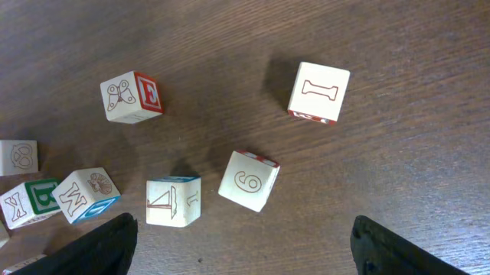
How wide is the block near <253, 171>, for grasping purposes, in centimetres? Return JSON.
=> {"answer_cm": 3.1}
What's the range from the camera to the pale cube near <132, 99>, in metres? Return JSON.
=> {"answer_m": 0.179}
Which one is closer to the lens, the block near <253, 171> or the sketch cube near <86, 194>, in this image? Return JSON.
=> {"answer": "block"}
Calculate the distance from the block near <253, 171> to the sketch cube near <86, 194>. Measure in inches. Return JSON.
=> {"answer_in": 5.1}
